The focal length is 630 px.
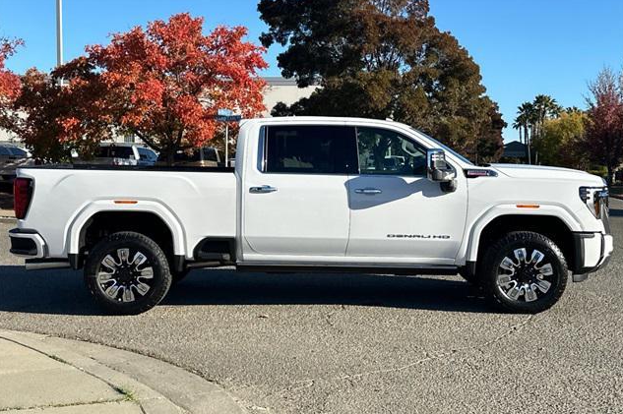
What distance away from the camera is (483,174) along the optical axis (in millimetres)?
6420

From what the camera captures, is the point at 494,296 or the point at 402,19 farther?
the point at 402,19

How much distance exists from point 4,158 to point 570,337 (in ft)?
70.8

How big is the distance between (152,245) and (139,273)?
32 centimetres

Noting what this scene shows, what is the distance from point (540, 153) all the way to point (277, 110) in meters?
45.4

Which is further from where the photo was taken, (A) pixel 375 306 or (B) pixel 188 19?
(B) pixel 188 19

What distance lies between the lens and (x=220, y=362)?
515 centimetres

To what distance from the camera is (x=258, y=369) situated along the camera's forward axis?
4997 mm

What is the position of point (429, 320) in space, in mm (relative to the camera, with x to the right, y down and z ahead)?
(1197, 1147, 6402)

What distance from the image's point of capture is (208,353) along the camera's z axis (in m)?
5.36

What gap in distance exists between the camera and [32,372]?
473 cm

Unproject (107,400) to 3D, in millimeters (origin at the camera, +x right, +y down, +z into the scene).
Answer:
(-1343, 1278, 4166)

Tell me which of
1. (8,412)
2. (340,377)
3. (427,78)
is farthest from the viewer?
(427,78)

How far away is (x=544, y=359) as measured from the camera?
520 cm

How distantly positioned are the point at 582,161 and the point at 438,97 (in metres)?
23.3

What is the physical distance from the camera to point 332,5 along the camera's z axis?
27.3m

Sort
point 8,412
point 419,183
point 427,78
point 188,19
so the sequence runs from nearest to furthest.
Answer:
1. point 8,412
2. point 419,183
3. point 188,19
4. point 427,78

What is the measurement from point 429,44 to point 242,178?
22368mm

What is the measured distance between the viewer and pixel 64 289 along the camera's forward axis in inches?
309

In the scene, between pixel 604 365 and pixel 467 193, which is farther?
pixel 467 193

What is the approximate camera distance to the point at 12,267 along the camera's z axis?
9.19 m

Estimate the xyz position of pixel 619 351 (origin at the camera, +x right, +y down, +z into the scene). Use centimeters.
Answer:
(264, 124, 541)

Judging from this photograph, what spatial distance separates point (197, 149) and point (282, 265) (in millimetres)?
15591
